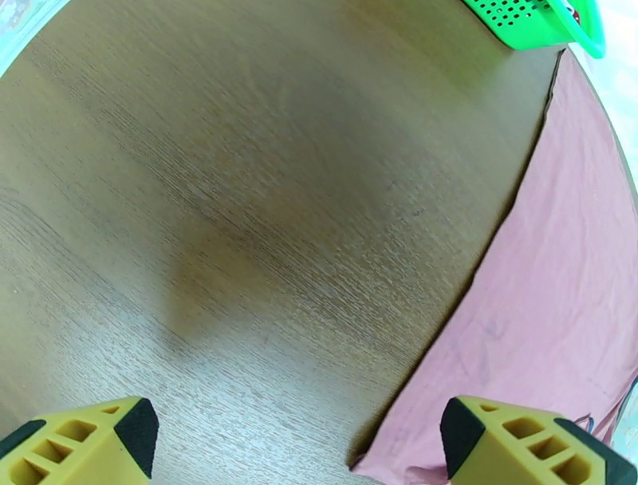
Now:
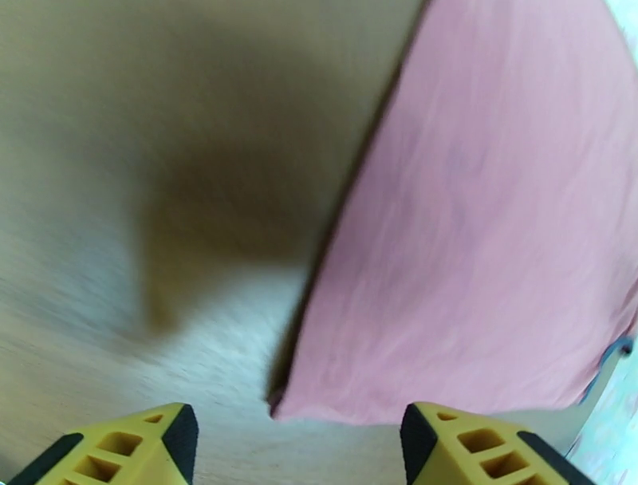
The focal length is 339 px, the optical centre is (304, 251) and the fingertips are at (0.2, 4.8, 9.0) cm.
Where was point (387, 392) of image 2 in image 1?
[421, 463]
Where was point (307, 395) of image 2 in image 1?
[378, 457]
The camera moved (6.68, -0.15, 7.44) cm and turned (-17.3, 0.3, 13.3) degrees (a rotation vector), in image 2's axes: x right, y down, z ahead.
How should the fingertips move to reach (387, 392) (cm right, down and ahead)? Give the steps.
Same point in image 1: (421, 463)
Lens distortion: too large to triangulate
Depth ≈ 15.5 cm
Right of the camera ≈ 4.2 cm
Down from the camera ≈ 7.0 cm
Offset = (right, down, depth) - fingertips = (4.2, 7.0, 15.5) - (0.2, 4.8, 9.0) = (4.0, 2.2, 6.5) cm
Is that point where the fingertips would close? no
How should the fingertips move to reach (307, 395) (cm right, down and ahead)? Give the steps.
Same point in image 1: (378, 457)
Lens distortion: too large to triangulate
Depth ≈ 14.0 cm
Right of the camera ≈ 0.1 cm
Down from the camera ≈ 6.4 cm
Offset = (right, down, depth) - fingertips = (0.1, 6.4, 14.0) - (0.2, 4.8, 9.0) = (-0.1, 1.6, 5.0) cm
Is that point where the fingertips would close? no
